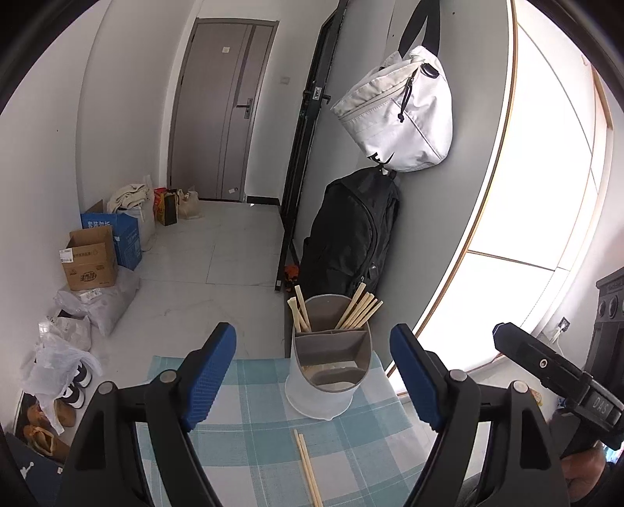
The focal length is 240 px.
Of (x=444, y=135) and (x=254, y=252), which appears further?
(x=254, y=252)

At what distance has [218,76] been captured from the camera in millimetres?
1667

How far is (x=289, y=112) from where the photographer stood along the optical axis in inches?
80.13

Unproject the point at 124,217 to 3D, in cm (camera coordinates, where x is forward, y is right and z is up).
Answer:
(101.6, -104.0, 27.0)

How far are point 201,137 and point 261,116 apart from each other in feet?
2.080

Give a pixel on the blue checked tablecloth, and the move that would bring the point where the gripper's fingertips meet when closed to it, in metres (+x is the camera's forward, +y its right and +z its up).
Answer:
[242, 436], offset (0.154, -0.104, -0.222)

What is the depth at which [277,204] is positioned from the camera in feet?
8.333

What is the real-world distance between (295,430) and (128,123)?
1960mm

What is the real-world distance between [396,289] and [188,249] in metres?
1.383

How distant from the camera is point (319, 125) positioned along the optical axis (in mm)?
1236

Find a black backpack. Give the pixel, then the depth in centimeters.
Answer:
(351, 238), 51.2 centimeters

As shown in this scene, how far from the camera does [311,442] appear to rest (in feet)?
0.984

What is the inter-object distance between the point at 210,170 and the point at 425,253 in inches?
93.65

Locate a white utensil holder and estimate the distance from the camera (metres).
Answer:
(325,374), 0.304 metres

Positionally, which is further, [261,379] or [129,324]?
[129,324]

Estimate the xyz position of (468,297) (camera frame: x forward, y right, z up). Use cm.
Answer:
(48.3, 37.6, -7.4)

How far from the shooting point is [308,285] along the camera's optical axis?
2.275 feet

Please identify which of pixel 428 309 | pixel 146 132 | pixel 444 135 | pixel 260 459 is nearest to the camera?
pixel 260 459

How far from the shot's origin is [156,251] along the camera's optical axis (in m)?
1.343

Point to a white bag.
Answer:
(397,121)

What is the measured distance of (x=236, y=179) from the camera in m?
2.329
